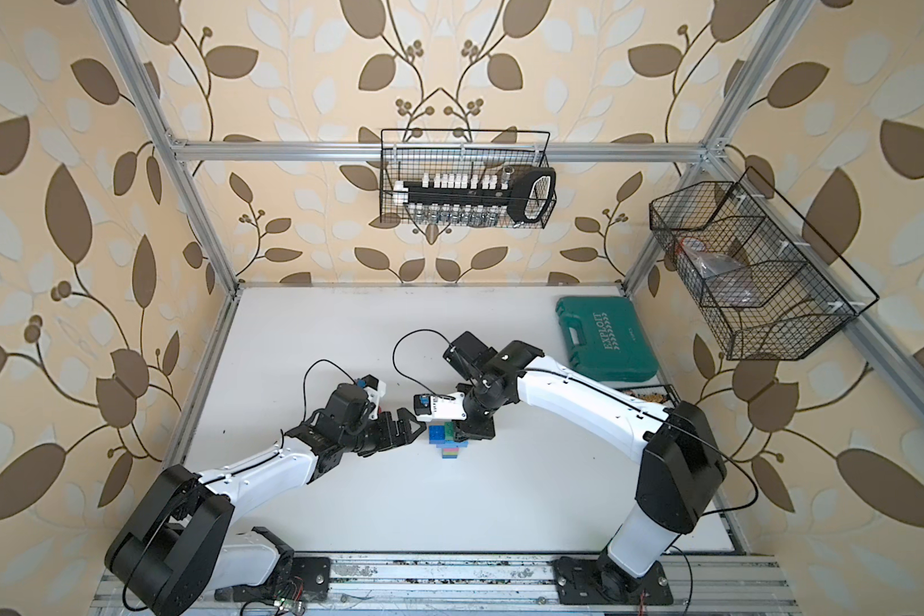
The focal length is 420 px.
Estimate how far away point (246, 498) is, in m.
0.494
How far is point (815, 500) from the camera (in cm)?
70.9
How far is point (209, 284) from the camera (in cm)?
117.0
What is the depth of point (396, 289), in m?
1.231
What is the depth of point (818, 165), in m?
0.699
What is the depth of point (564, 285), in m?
1.249
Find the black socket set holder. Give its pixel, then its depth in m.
(521, 194), 0.849 m
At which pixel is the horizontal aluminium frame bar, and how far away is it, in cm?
(365, 151), 92.4 cm
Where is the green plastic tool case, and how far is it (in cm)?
(607, 338), 103.7 cm
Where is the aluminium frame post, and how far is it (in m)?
(786, 25), 0.734 m
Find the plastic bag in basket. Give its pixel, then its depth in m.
(729, 280), 0.713 m
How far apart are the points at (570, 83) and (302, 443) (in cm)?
84.6
